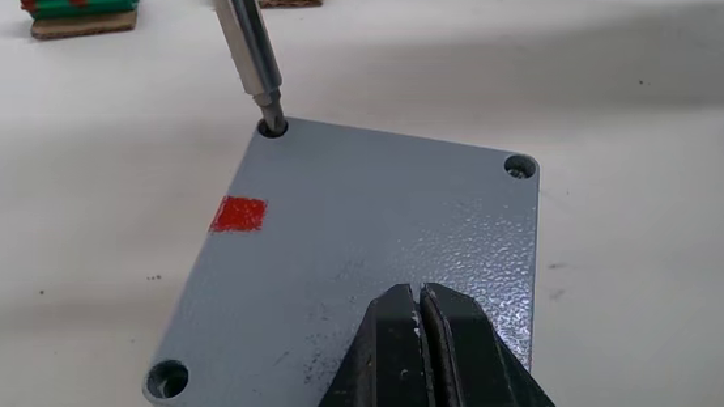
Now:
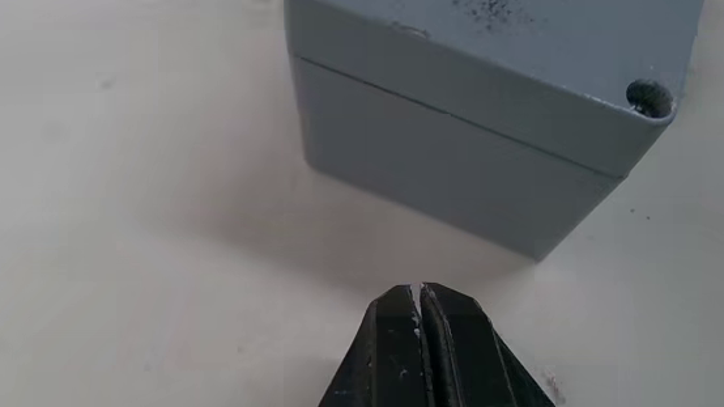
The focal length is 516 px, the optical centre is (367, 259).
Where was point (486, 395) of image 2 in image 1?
on the gripper
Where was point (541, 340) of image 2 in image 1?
out of view
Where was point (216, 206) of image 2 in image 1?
out of view
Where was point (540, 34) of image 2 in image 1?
hidden
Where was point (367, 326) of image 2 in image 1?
on the gripper
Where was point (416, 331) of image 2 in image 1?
on the gripper
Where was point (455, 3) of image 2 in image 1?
[308, 379]
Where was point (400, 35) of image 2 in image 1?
out of view
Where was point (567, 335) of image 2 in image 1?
out of view
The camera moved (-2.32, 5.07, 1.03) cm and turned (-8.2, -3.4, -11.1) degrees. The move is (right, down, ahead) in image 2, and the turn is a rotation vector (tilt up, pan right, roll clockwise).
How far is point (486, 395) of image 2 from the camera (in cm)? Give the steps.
In image 1: it moves with the camera, so can't triangulate
Depth ≈ 6.3 cm
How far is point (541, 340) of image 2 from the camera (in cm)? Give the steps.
In image 1: out of view, so can't triangulate
Depth ≈ 12.3 cm
